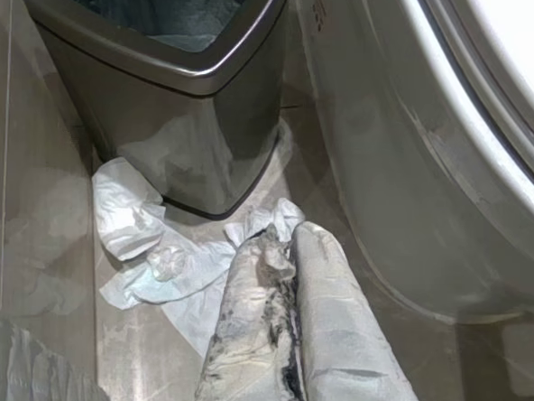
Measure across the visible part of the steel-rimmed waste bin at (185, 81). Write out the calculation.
Physical size ≈ 22.5 cm
Edges: (63, 81), (280, 81)
Size in the image = 280 − 63 = 217 px
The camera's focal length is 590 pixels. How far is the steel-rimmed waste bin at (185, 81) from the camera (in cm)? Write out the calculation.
Depth = focal length × physical size / size in the image = 590 × 22.5 / 217 = 61.2 cm
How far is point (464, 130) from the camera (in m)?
0.338
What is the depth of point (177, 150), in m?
0.625
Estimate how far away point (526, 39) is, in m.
0.311
